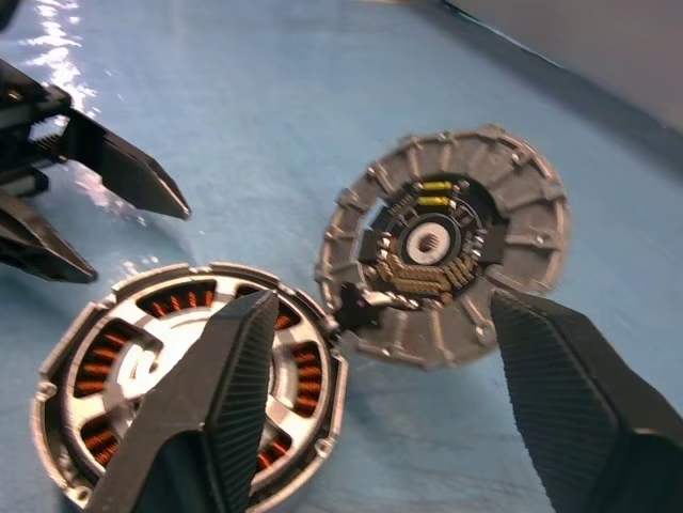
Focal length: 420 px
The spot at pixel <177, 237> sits 23.2 centimeters from the camera.
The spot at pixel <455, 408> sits 18.4 centimeters from the camera.
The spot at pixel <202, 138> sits 32.0 centimeters from the camera.
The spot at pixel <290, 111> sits 37.9 centimeters from the camera.
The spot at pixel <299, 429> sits 13.7 centimeters from the camera.
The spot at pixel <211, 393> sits 6.6 centimeters from the camera.
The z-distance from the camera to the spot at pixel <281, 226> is 25.6 centimeters.
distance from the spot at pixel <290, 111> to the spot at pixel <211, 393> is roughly 34.9 centimeters
